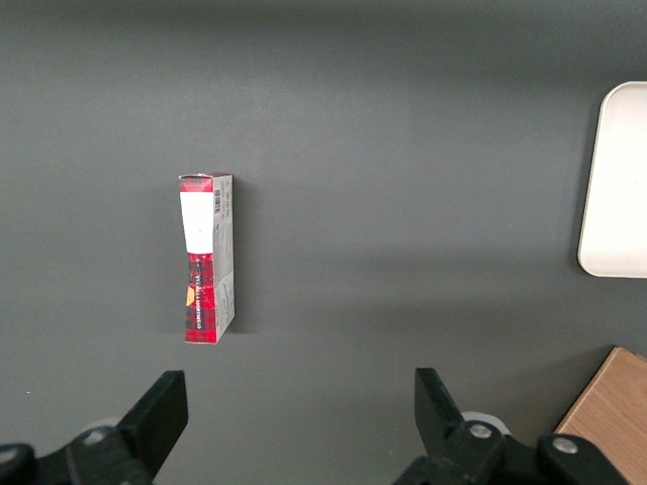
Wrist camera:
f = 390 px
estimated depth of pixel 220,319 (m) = 0.486
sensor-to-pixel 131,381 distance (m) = 0.583
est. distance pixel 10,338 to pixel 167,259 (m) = 0.262
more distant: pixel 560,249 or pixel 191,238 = pixel 560,249
